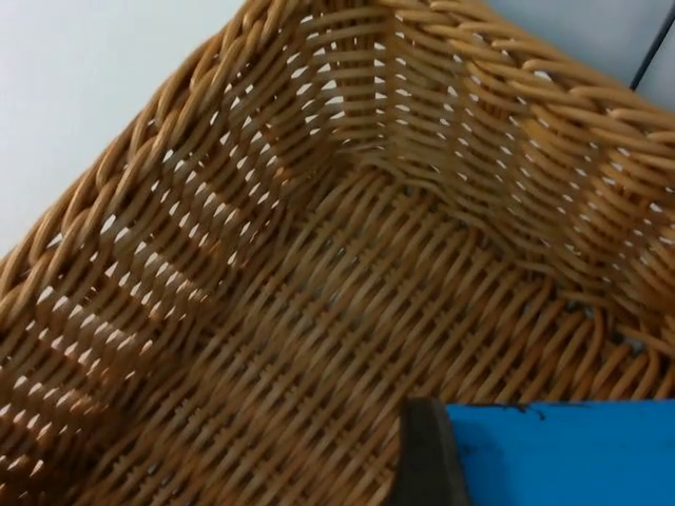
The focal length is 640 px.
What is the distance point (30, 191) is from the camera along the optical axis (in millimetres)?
250

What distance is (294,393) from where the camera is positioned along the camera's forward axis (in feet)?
0.662

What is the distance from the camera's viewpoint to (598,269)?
0.632 feet

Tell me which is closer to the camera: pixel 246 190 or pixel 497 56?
pixel 497 56

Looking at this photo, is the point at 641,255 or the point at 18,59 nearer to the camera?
the point at 641,255

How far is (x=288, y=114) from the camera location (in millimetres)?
201

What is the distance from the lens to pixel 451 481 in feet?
0.285

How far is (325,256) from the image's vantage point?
215 mm

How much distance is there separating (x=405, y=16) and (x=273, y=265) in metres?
0.088

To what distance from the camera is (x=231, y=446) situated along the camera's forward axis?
0.200 meters

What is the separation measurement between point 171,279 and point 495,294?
102 millimetres

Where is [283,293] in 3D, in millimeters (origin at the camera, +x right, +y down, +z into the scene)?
(-18, 7, 212)

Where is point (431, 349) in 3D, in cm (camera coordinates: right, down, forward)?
(3.0, 2.5, 20.3)

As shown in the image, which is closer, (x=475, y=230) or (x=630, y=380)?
(x=630, y=380)

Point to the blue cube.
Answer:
(558,453)

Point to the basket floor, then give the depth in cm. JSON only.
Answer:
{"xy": [316, 348], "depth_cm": 20.7}

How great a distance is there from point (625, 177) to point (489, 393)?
73 millimetres

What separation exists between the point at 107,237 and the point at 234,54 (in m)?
0.061

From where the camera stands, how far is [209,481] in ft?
0.649
